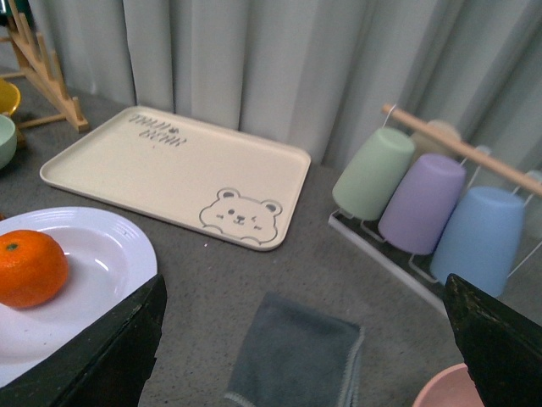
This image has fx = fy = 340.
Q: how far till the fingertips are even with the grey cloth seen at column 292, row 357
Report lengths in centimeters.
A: 14.6
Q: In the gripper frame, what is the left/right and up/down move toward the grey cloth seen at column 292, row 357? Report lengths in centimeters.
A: right 1.3, down 23.6
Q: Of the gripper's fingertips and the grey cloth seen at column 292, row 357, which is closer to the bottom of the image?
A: the grey cloth seen at column 292, row 357
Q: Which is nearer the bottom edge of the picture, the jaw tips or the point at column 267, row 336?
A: the point at column 267, row 336
